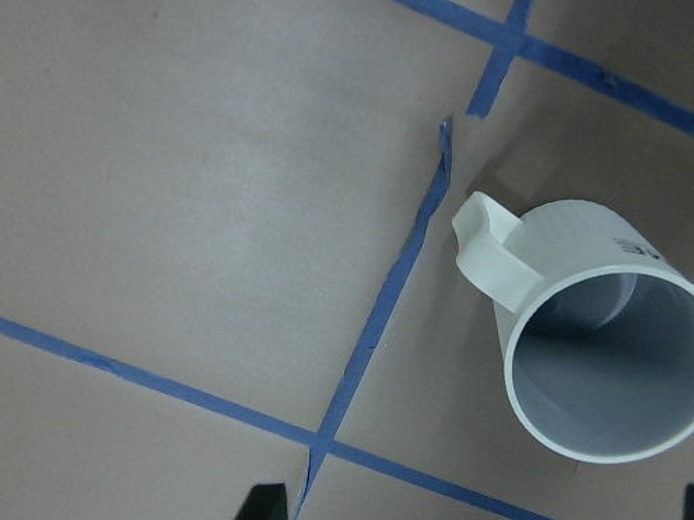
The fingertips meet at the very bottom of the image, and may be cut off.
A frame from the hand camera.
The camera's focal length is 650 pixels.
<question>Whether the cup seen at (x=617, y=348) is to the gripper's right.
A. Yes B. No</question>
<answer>A</answer>
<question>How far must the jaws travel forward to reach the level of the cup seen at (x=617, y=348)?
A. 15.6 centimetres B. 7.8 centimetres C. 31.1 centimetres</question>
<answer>A</answer>
